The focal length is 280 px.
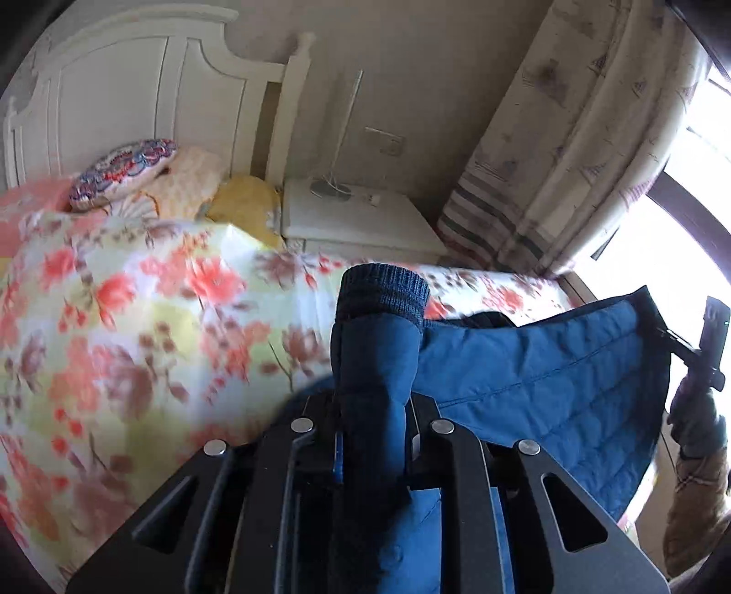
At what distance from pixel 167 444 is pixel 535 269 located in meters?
0.79

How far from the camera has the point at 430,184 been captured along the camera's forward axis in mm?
1107

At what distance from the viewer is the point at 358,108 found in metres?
0.82

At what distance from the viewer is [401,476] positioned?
0.243ft

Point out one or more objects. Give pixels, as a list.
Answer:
- blue quilted puffer jacket (548,374)

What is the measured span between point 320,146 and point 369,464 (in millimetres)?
1025

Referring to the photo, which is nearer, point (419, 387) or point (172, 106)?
point (419, 387)

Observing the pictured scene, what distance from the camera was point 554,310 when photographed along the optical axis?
0.55m

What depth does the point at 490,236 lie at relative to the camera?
2.936 ft

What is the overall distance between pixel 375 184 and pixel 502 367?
99.3 centimetres

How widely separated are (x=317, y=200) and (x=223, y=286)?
633mm

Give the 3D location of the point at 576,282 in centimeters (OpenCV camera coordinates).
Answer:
(56.0, -5.5, 60.6)

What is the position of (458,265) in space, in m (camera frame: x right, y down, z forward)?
(0.325, -0.135, 0.967)

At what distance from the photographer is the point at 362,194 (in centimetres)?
98.2

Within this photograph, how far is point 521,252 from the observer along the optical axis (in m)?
0.76

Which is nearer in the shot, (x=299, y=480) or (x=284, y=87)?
(x=299, y=480)

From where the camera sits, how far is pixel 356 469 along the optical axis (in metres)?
0.08

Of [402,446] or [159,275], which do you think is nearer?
[402,446]
